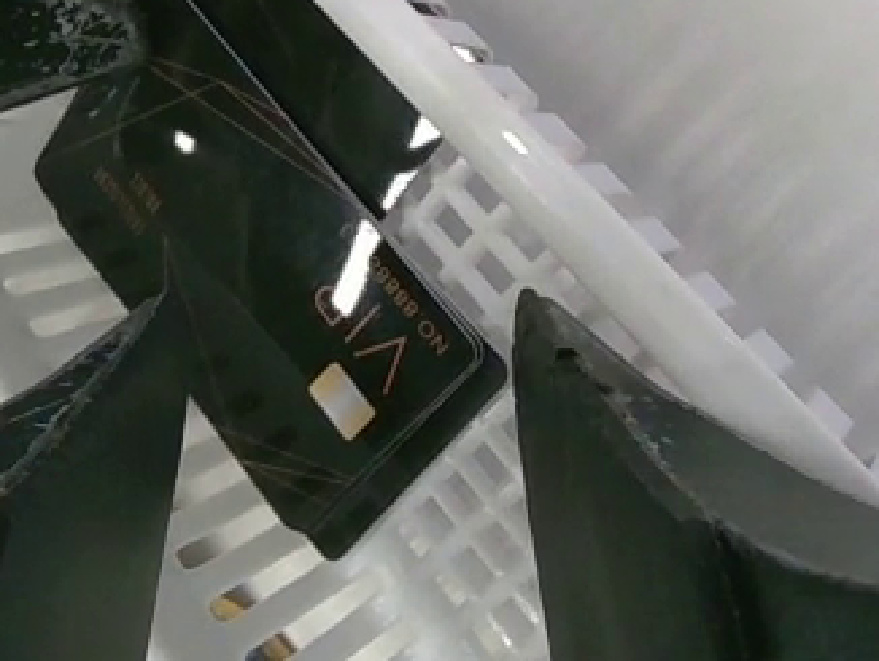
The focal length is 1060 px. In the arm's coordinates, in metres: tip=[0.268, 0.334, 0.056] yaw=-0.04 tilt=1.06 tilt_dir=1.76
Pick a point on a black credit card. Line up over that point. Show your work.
Black credit card: pixel (343, 373)
Spot straight below the gripper: (392, 323)
Error right in the picture ≈ -0.009 m
Error up in the picture ≈ -0.008 m
Picture right, in the arm's axes = (cos(yaw), sin(yaw)) = (cos(-0.04), sin(-0.04)) = (0.999, -0.040)
Picture up, in the arm's axes = (-sin(yaw), cos(yaw)) = (0.040, 0.999)
Move = error right × picture right + error up × picture up = -0.009 × (0.999, -0.040) + (-0.008) × (0.040, 0.999) = (-0.009, -0.008) m
Goal = tip + move = (0.268, 0.334) + (-0.009, -0.008) = (0.259, 0.326) m
Length of the move = √((-0.009)² + (-0.008)²) = 0.012 m
Lined up already (within 0.02 m)? 0.012 < 0.02, so yes
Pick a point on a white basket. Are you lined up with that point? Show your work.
White basket: pixel (297, 656)
Spot straight below the gripper: (392, 323)
Error right in the picture ≈ -0.027 m
Error up in the picture ≈ -0.059 m
Picture right, in the arm's axes = (cos(yaw), sin(yaw)) = (cos(-0.04), sin(-0.04)) = (0.999, -0.040)
Picture up, in the arm's axes = (-sin(yaw), cos(yaw)) = (0.040, 0.999)
Move = error right × picture right + error up × picture up = -0.027 × (0.999, -0.040) + (-0.059) × (0.040, 0.999) = (-0.029, -0.058) m
Goal = tip + move = (0.268, 0.334) + (-0.029, -0.058) = (0.239, 0.276) m
Length of the move = √((-0.029)² + (-0.058)²) = 0.065 m
Lined up (within 0.02 m)? 0.065 ≥ 0.02, so no
